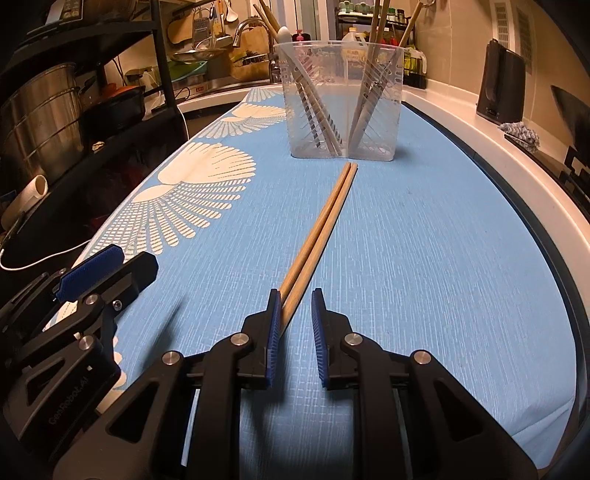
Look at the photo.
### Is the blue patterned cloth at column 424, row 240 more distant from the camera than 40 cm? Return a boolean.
false

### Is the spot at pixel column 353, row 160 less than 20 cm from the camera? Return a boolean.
false

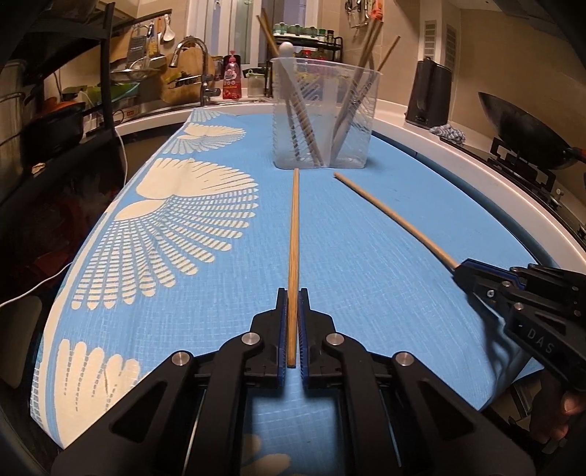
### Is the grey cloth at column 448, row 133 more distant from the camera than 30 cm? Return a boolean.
true

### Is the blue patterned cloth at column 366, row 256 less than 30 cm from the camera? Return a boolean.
true

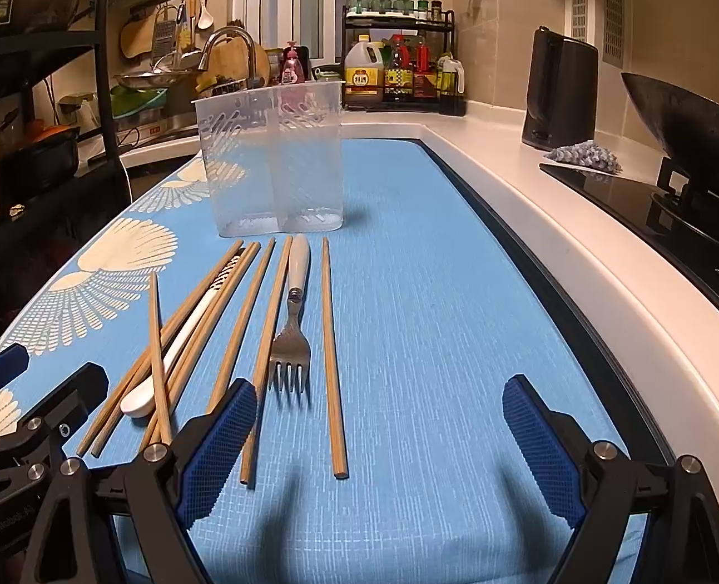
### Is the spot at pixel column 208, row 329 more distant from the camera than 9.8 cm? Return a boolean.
true

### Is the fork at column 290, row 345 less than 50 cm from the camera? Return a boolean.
true

